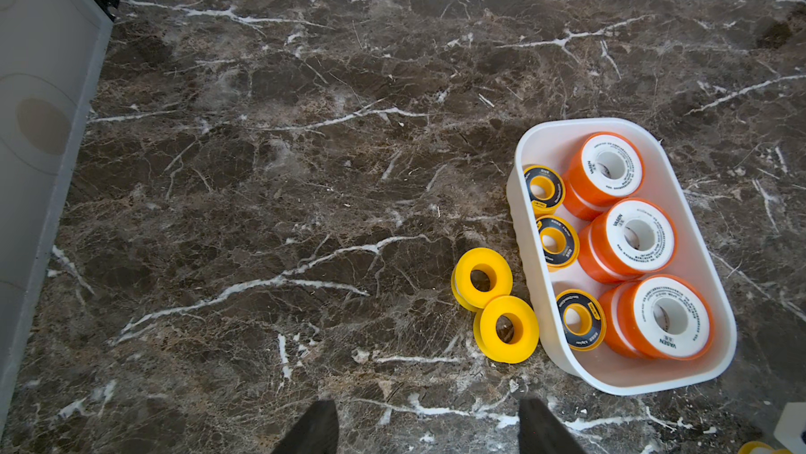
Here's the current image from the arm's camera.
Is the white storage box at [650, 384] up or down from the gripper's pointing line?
Down

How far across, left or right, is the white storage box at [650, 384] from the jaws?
7.1 inches to the right

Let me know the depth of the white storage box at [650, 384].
About 9.5 inches

